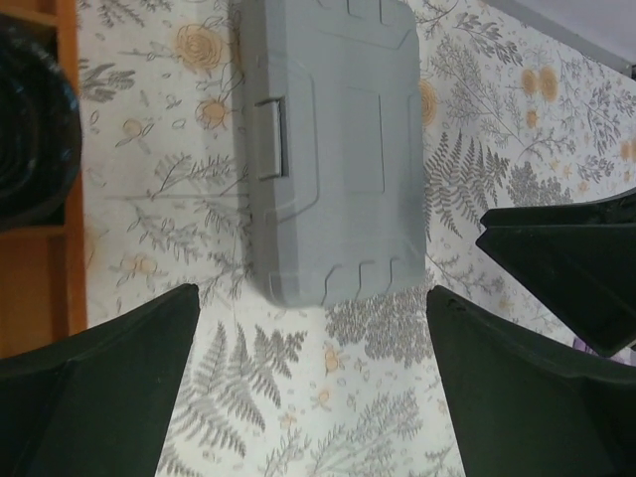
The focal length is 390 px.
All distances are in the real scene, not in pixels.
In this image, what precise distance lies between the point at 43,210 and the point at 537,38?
0.494 meters

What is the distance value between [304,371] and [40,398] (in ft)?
0.736

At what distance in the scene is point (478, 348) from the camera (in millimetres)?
102

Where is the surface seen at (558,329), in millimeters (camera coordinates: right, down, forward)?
(293, 105, 469)

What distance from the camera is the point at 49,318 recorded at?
192 millimetres

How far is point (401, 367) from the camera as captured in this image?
327mm

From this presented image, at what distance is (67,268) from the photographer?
15.8cm

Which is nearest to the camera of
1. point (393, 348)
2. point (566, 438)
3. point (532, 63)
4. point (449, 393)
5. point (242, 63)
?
point (566, 438)

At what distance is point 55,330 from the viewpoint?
0.629 feet

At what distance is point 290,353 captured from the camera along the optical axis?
0.884ft

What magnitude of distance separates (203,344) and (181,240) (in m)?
0.065

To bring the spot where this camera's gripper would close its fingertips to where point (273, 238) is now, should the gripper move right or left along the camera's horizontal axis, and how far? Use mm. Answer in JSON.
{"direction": "left", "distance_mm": 22}

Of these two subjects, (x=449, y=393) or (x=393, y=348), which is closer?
(x=449, y=393)

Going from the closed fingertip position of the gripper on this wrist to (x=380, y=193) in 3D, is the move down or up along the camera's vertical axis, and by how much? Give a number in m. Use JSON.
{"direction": "up", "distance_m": 0.050}

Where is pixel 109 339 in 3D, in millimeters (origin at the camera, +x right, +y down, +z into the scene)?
(-49, 22, 90)

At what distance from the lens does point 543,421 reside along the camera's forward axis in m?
0.072

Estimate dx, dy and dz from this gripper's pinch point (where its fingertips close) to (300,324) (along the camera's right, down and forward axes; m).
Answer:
(-0.010, 0.038, 0.124)

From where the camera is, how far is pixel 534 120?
1.392 feet

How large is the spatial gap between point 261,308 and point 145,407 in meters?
0.154

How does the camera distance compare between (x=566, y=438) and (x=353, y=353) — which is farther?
(x=353, y=353)

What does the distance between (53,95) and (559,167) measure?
0.500 meters

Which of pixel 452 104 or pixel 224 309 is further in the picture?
pixel 452 104

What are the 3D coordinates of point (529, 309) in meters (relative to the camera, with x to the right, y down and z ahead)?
(0.235, 0.074, 0.431)

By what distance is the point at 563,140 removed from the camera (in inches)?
18.12

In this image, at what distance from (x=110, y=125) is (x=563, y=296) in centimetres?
25.2

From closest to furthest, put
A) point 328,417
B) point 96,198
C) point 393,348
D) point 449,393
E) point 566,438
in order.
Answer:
point 566,438, point 449,393, point 96,198, point 328,417, point 393,348

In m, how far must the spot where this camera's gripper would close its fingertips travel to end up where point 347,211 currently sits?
0.092
